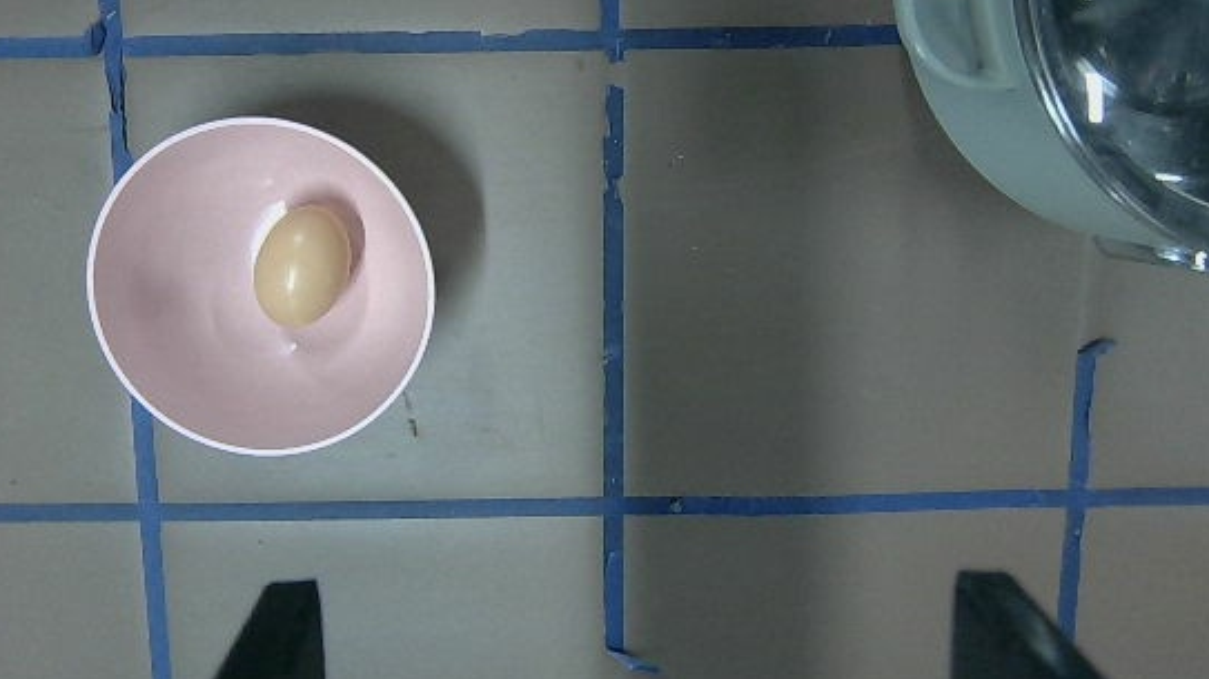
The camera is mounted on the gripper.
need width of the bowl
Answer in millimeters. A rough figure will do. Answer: 151
